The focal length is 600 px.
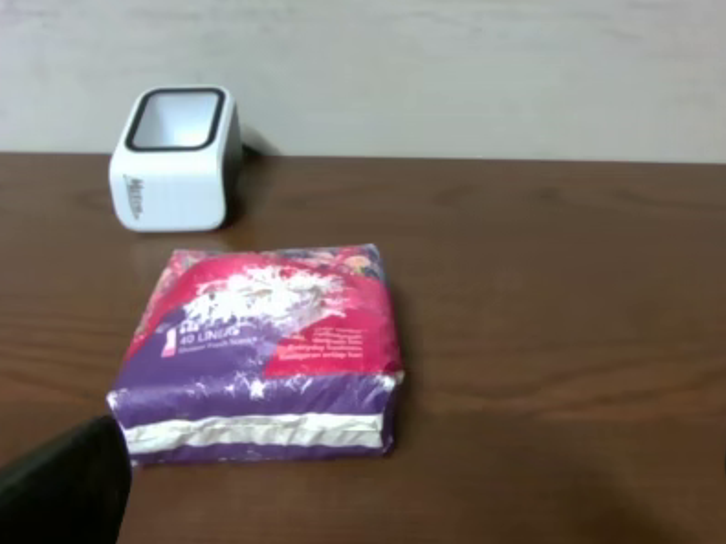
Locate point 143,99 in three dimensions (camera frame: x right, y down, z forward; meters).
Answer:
(-0.186, -0.148, 0.522)

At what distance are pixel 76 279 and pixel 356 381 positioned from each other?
27.5 cm

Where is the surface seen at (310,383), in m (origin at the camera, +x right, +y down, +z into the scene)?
(-0.022, 0.049, 0.268)

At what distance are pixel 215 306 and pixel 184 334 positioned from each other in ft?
0.069

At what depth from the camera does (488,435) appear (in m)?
0.302

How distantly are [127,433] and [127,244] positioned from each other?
24.1 centimetres

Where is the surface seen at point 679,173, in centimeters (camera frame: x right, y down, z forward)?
(30.8, -9.6, 54.8)

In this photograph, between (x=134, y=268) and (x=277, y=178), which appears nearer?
(x=134, y=268)

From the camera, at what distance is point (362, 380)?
26.9 centimetres

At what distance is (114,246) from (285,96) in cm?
22.1

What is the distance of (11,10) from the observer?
58.2cm

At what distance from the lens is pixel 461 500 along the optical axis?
0.272 m

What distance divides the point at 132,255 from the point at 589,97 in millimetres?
429

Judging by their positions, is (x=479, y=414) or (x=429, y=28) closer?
(x=479, y=414)

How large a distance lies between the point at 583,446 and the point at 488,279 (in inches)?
5.99

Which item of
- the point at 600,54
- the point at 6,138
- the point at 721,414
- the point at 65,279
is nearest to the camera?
the point at 721,414

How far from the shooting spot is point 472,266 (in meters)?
0.432

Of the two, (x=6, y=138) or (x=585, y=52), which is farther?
(x=6, y=138)

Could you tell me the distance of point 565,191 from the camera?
1.723ft

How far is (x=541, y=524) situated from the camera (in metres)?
0.258

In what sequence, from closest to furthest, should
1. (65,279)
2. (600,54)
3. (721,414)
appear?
(721,414) < (65,279) < (600,54)

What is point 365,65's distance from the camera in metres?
0.562

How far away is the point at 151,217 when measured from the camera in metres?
0.487
